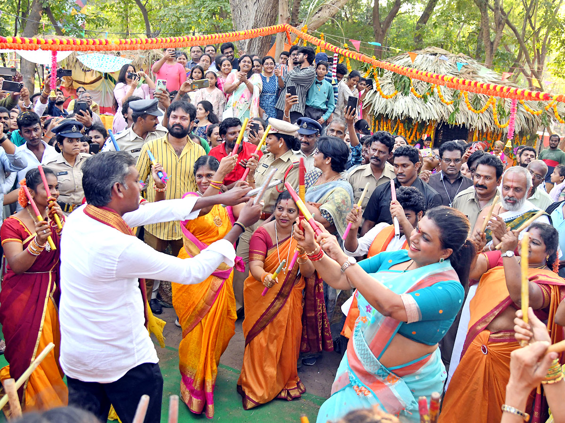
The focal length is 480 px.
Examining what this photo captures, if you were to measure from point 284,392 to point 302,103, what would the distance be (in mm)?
4436

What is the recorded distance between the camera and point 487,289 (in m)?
3.11

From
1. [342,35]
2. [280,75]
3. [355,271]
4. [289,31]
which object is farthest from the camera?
[342,35]

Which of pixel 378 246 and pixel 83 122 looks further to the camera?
pixel 83 122

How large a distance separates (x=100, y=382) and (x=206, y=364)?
48.7 inches

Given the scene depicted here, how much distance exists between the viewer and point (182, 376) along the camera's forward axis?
3475 millimetres

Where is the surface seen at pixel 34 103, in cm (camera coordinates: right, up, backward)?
(-413, 180, -793)

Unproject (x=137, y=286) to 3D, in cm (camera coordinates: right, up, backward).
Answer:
(-70, -36, -230)

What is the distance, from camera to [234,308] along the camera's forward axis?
3.70m

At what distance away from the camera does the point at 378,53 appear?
1652 centimetres

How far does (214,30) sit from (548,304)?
543 inches

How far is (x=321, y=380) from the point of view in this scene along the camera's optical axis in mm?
3875

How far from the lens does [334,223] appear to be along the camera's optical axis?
3.78 m

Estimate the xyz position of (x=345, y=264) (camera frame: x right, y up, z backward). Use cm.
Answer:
(27, -23, -208)

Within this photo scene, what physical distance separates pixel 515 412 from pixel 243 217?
57.7 inches

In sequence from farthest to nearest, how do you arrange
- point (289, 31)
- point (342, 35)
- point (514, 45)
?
point (514, 45), point (342, 35), point (289, 31)

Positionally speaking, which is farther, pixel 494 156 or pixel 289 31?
pixel 289 31

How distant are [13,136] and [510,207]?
5266 millimetres

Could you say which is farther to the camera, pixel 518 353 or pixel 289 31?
pixel 289 31

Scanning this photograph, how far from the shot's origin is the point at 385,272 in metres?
2.41

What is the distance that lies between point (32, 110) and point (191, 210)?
5804 mm

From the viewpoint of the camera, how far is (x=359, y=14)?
1936cm

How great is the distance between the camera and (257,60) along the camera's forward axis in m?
7.46
